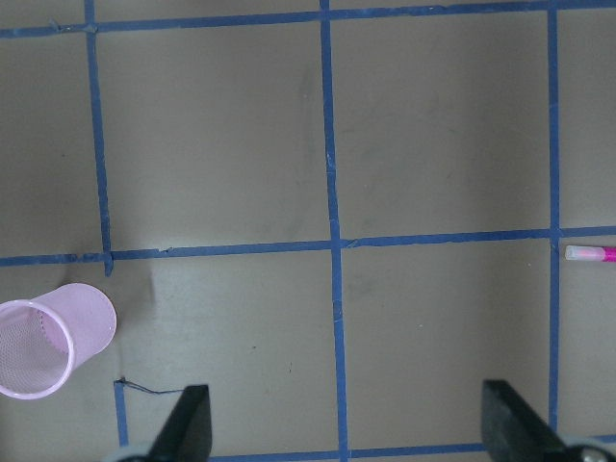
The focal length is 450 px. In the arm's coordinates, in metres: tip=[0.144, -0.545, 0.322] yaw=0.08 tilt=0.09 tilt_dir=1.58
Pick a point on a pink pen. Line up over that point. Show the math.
Pink pen: pixel (574, 252)
Spot straight below the gripper: (320, 276)
Offset right in the picture ≈ 0.273 m
Offset up in the picture ≈ 0.020 m
Picture right, in the arm's axes = (cos(yaw), sin(yaw)) = (cos(0.08), sin(0.08)) = (0.997, 0.080)
Picture up, in the arm's axes = (-sin(yaw), cos(yaw)) = (-0.080, 0.997)
Move = offset right × picture right + offset up × picture up = 0.273 × (0.997, 0.080) + 0.020 × (-0.080, 0.997) = (0.271, 0.042) m
Target = tip + move = (0.144, -0.545) + (0.271, 0.042) = (0.415, -0.503) m
Length of the move = √(0.271² + 0.042²) = 0.274 m
Lined up to begin with (within 0.02 m)? 0.274 ≥ 0.02, so no
